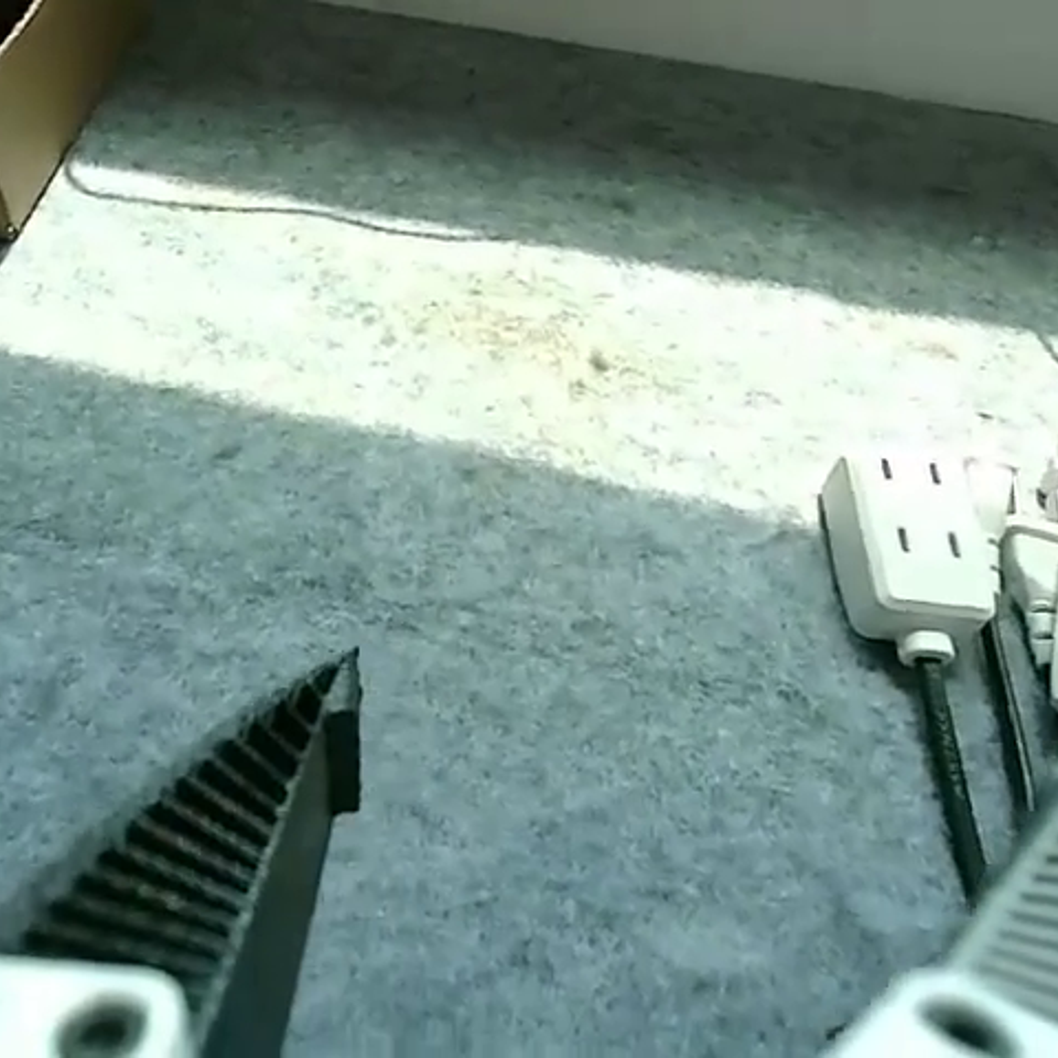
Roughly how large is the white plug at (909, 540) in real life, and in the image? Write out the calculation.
Real span ≈ 5.3 cm
Edge pixels: (890, 454), (935, 658)
Apparent span = √((935 - 890)² + (658 - 454)²) = 209 px
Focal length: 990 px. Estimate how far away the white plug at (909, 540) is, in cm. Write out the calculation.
Distance from the camera = focal length × real span / apparent span = 990 × 5.3 / 209 = 25.1 cm
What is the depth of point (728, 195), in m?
0.35
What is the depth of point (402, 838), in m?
0.20
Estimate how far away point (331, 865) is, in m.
0.20
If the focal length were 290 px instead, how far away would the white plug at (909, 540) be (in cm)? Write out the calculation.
Distance from the camera = focal length × real span / apparent span = 290 × 5.3 / 209 = 7.4 cm
